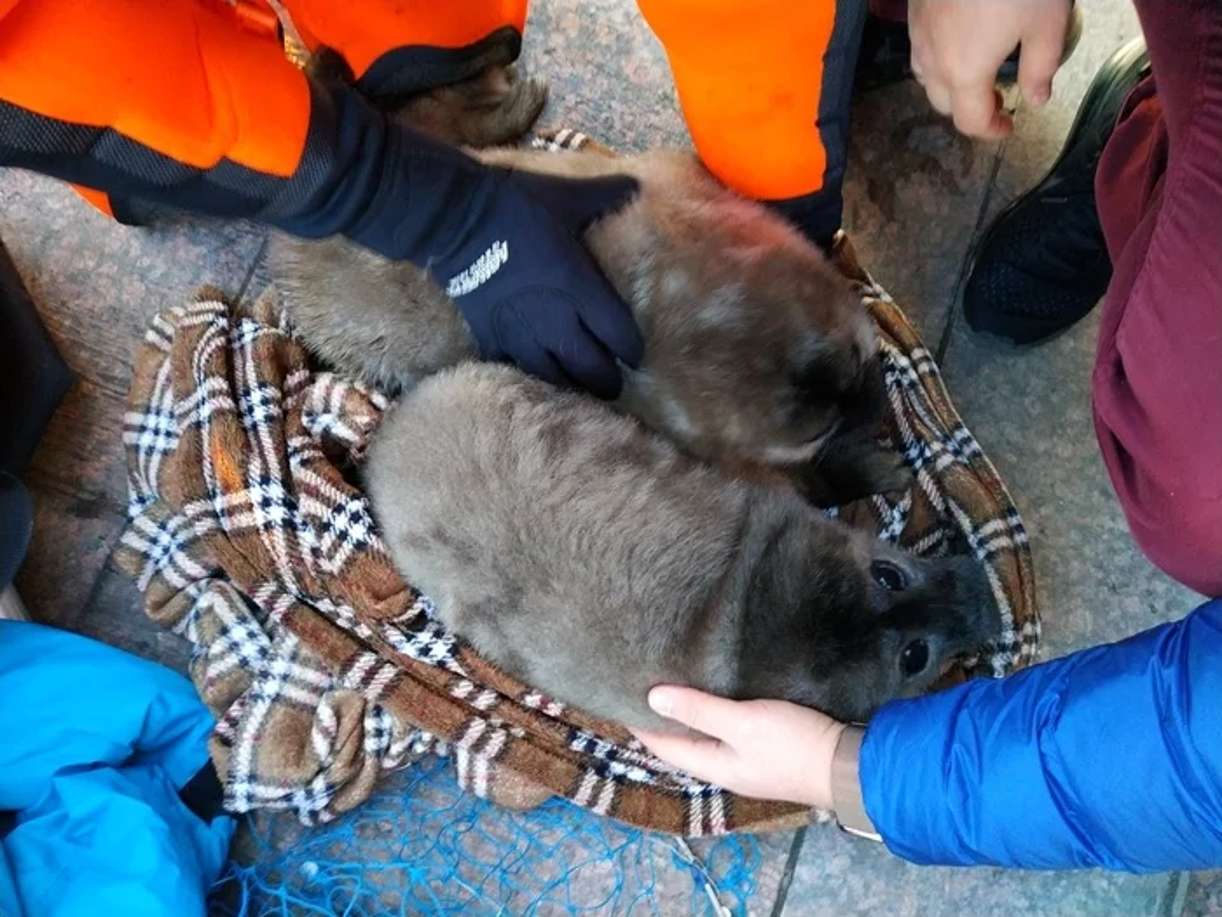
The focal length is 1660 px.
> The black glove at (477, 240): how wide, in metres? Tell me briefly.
0.10 m, roughly.
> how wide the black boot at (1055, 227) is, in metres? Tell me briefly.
0.10 m wide.
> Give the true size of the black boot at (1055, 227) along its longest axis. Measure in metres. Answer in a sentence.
That's around 0.27 m.
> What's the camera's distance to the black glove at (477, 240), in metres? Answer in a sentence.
The camera is 1.19 m from the black glove at (477, 240).
